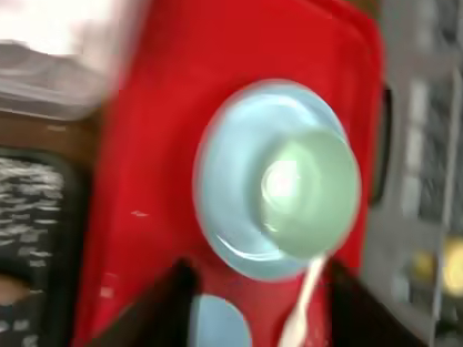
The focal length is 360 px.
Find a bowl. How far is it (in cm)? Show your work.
Pixel: (277, 173)
Edges: (231, 97), (311, 256)
Apparent span = sqrt((311 - 231)^2 + (256 - 97)^2) = 178 px
Real span: about 16.6 cm
Distance = focal length * real span / apparent span = 360 * 16.6 / 178 = 33.6 cm
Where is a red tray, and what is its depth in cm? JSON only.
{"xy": [247, 26], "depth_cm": 33.3}
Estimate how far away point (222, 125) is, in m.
0.320
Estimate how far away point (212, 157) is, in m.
0.316
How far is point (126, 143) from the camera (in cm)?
27.2
